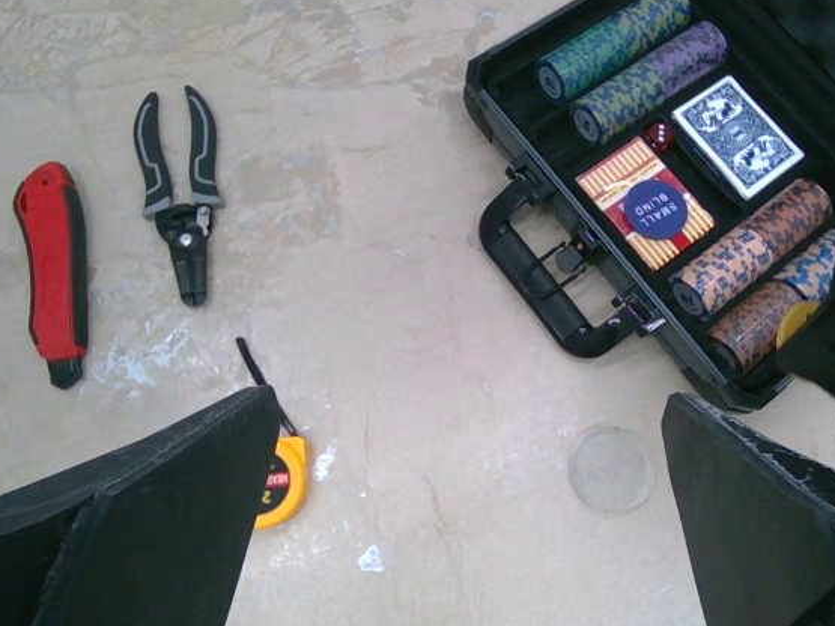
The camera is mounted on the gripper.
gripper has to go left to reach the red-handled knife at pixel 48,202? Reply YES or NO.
YES
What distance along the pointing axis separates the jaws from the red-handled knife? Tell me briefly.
26.9 cm in the pointing direction.
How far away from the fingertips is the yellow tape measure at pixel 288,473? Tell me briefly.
Something like 31.2 cm.
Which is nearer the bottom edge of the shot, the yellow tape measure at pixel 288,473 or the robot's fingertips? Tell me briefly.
The yellow tape measure at pixel 288,473 is nearer the bottom of the shot than the robot's fingertips.
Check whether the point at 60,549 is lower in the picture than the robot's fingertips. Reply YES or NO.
YES.
